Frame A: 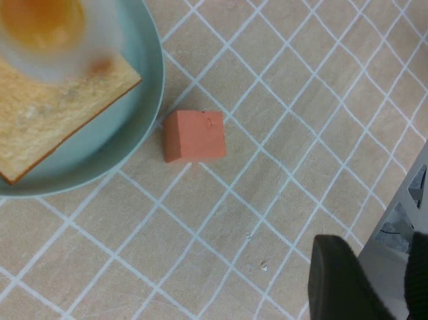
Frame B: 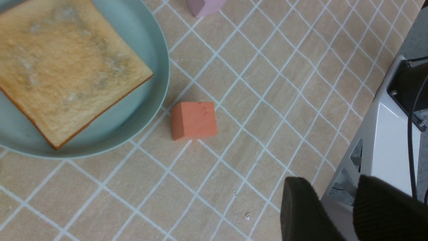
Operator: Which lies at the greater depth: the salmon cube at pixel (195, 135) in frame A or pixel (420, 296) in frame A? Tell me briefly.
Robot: Probably the salmon cube at pixel (195, 135) in frame A.
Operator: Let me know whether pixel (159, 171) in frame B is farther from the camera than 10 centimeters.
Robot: Yes.
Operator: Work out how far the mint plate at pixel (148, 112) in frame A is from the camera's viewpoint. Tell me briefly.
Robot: It's 29.7 centimeters away.
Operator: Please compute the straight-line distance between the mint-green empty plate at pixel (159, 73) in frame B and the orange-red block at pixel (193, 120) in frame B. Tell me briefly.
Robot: Best guess: 6.4 centimeters.
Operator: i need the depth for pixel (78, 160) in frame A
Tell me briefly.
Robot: About 28.5 centimeters.
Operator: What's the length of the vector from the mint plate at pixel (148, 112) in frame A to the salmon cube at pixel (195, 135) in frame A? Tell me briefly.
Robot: About 3.9 centimeters apart.
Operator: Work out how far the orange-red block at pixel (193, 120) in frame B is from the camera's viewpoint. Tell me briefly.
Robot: The camera is 29.7 centimeters from the orange-red block at pixel (193, 120) in frame B.
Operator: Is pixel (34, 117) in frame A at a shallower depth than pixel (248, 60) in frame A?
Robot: Yes.
